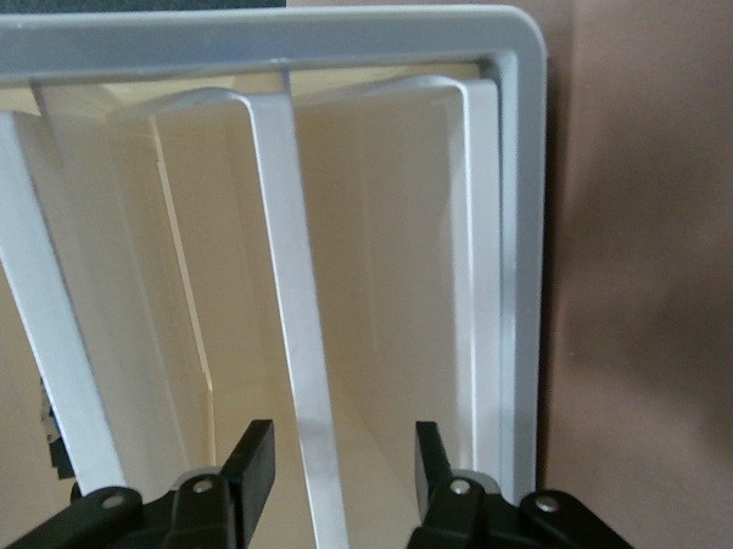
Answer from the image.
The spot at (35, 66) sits 10.8 cm from the camera.
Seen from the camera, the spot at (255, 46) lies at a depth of 12.2 cm.
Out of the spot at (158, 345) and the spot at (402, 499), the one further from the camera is the spot at (402, 499).
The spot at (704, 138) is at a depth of 11.2 cm.
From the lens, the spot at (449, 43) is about 13.9 cm away.
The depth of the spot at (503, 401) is 18.0 cm.
